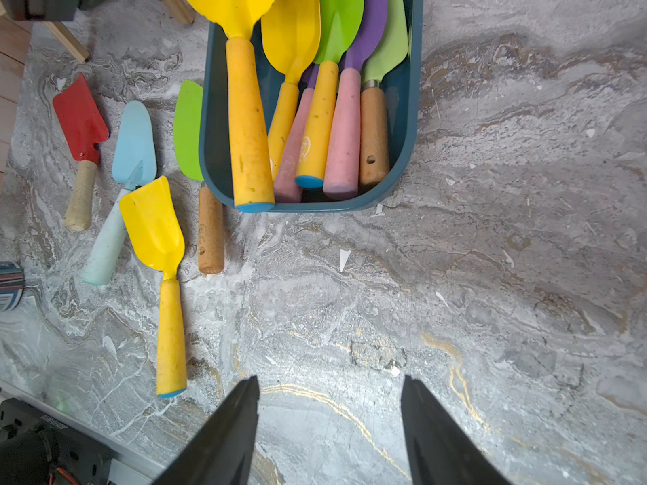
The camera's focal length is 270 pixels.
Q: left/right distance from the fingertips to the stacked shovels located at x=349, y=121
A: 11 millimetres to the right
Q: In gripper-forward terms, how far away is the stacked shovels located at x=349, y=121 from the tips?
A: 153 millimetres
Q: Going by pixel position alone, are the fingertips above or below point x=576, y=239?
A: below
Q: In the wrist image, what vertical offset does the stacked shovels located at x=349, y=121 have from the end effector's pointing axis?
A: 71 millimetres up
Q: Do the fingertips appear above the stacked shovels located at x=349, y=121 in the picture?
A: no
